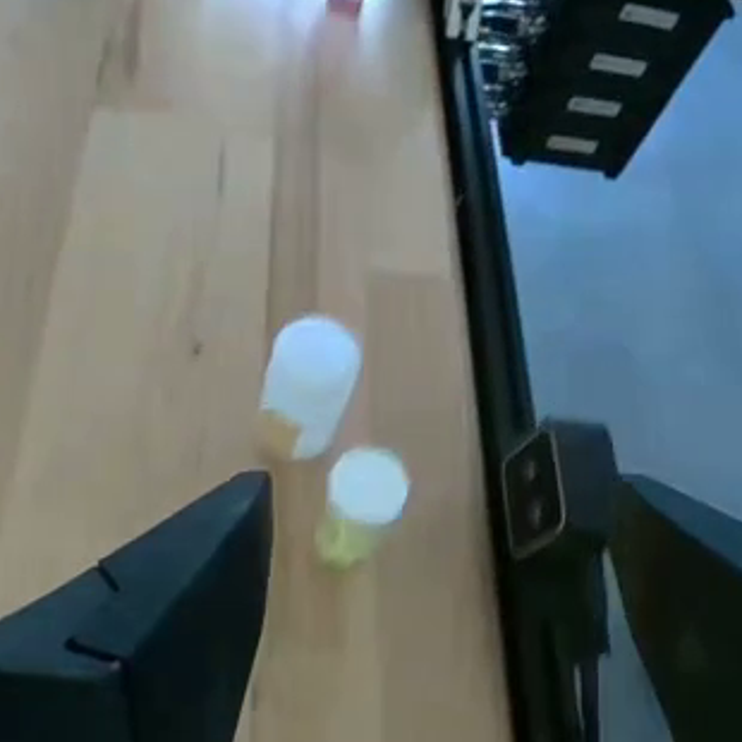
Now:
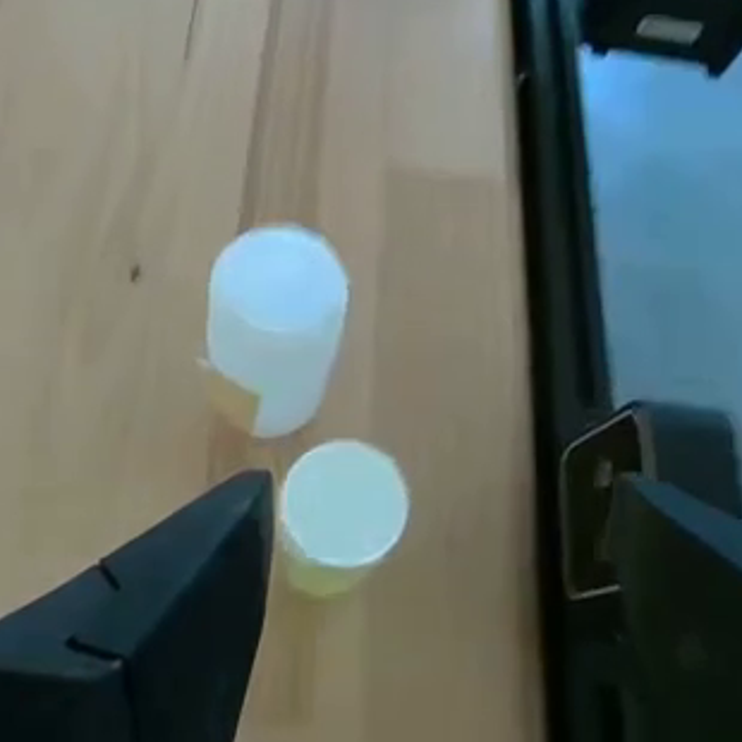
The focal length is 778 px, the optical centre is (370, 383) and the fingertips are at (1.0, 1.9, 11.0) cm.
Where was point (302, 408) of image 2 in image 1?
[325, 439]
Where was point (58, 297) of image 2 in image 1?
[144, 369]
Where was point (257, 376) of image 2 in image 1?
[301, 414]
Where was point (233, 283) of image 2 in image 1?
[286, 352]
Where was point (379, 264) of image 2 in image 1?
[368, 340]
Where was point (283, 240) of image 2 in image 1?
[315, 325]
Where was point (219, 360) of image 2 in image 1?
[275, 403]
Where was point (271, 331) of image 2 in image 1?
[311, 381]
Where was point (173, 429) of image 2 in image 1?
[231, 458]
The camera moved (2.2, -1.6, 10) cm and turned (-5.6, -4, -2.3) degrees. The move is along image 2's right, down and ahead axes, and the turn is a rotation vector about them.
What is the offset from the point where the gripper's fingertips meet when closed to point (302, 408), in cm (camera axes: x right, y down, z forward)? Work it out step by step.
Same point in image 1: (325, 439)
Lens distortion: small
Corrected for the turn = (325, 439) rotated by (5.6, 4, 2.3) degrees = (379, 362)
Shift in x = 379 - 302 = 77 px
Pixels from centre = 379 - 370 = 9 px
Depth = (focal length · move right - pixels from centre · move ahead) / shift = (778 · 2.2 - 9 · 10) / 77 = (1711.6 - 90) / 77 = 1621.6 / 77 = 21.1 cm
Right of the camera = (x - centre x) · depth / focal length = (302 - 370) · 21.1 / 778 = -1.8 cm
Down from the camera = (y - centre y) · depth / focal length = (408 - 383) · 21.1 / 778 = 0.7 cm
From the fingertips = (right, down, depth) - fingertips = (-1.8, 0.7, 21.1) - (1.0, 1.9, 11.0) = (-2.8, -1.2, 10.1) cm
If I closed now, would that point be between the fingertips? no
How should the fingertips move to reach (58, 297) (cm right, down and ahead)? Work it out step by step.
Same point in image 1: (144, 369)
Lens distortion: small
Corrected for the turn = (144, 369) rotated by (5.6, 4, 2.3) degrees = (203, 286)
Shift in x = 203 - 58 = 145 px
Pixels from centre = 203 - 370 = -167 px
Depth = (focal length · move right - pixels from centre · move ahead) / shift = (778 · 2.2 - (-167) · 10) / 145 = (1711.6 - (-1670)) / 145 = 3381.6 / 145 = 23.3 cm
Right of the camera = (x - centre x) · depth / focal length = (58 - 370) · 23.3 / 778 = -9.3 cm
Down from the camera = (y - centre y) · depth / focal length = (297 - 383) · 23.3 / 778 = -2.6 cm
From the fingertips = (right, down, depth) - fingertips = (-9.3, -2.6, 23.3) - (1.0, 1.9, 11.0) = (-10.3, -4.5, 12.3) cm
If I closed now, would that point be between the fingertips? no
